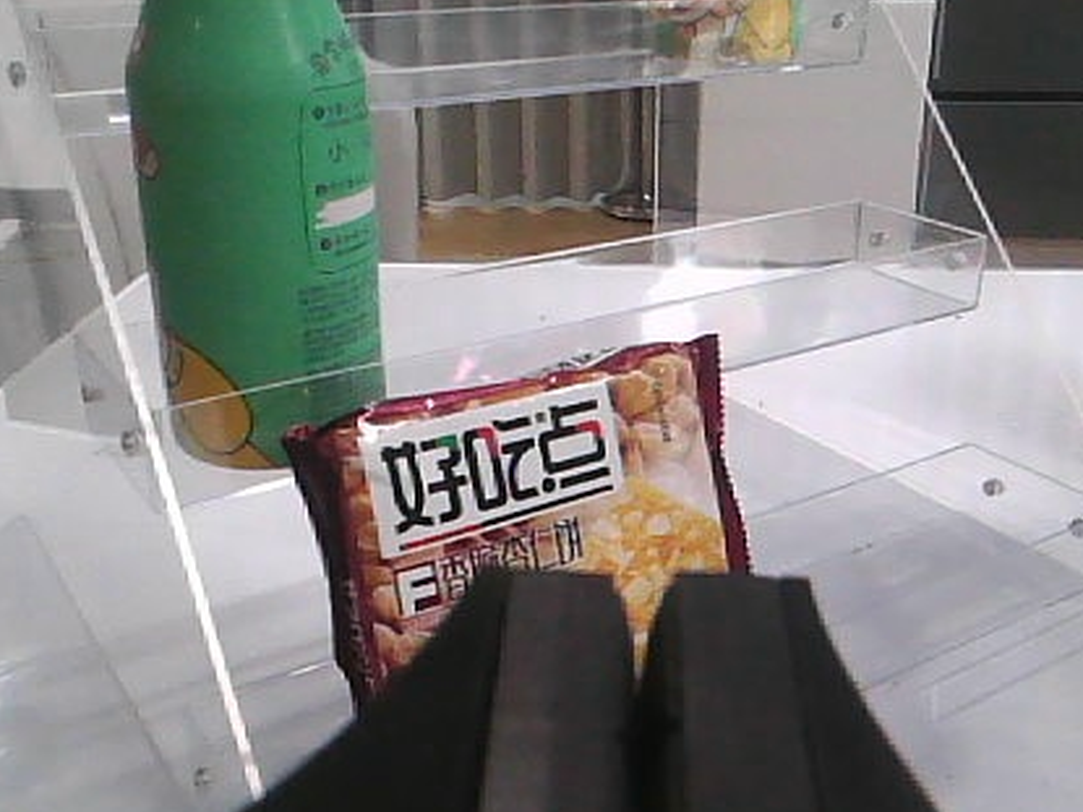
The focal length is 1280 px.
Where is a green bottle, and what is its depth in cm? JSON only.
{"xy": [244, 66], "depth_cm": 34.1}
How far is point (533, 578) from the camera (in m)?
0.112
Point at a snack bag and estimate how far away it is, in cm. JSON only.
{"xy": [585, 463], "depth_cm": 38.2}
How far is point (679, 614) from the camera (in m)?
0.103
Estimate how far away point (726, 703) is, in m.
0.091
